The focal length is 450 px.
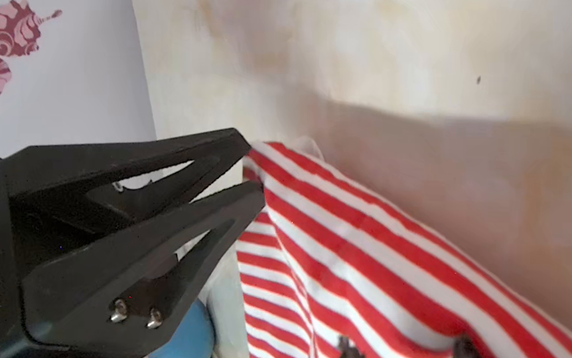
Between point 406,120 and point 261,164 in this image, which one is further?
point 261,164

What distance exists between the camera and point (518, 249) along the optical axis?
0.115 meters

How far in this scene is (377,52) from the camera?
155 millimetres

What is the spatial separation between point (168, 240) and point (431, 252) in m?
0.111

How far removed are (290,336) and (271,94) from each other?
0.118 metres

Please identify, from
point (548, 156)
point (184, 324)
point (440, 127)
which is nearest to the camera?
point (548, 156)

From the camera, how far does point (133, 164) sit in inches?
8.48

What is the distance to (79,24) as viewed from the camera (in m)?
0.662

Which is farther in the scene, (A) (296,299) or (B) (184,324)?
(B) (184,324)

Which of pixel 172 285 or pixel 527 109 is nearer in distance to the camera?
pixel 527 109

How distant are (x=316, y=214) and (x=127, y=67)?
588 mm

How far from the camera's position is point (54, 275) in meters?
0.189

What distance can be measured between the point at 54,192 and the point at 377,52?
0.140 metres

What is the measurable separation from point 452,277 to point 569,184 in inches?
1.49

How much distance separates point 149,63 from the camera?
603 millimetres

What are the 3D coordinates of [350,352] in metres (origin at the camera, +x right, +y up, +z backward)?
(0.014, -0.034, -0.099)

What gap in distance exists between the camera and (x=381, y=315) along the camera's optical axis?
0.426 ft

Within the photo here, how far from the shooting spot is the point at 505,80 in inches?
4.12

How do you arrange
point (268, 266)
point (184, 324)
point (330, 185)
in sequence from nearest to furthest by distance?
point (330, 185)
point (268, 266)
point (184, 324)

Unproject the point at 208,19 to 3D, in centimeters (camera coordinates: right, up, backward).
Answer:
(-5.3, 10.9, -34.2)

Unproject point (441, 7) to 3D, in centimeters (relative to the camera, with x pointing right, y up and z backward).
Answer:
(4.5, 4.7, -12.0)

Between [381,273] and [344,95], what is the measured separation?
0.078m

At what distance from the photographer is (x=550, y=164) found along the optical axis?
3.88 inches
